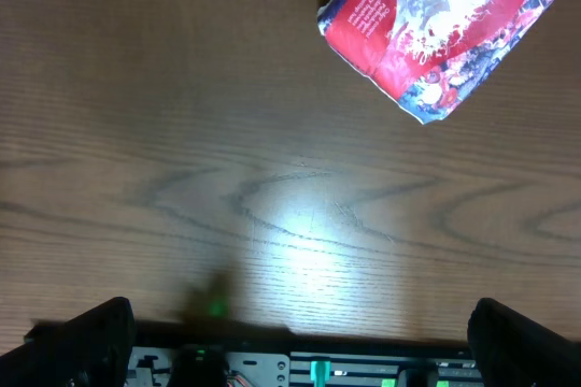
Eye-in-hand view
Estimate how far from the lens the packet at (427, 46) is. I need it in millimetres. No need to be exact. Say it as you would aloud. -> Two hundred forty-nine millimetres.
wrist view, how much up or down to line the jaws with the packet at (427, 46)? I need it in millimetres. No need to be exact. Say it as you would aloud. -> Fifty-eight millimetres up.
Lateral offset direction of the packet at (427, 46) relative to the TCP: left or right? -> Right.
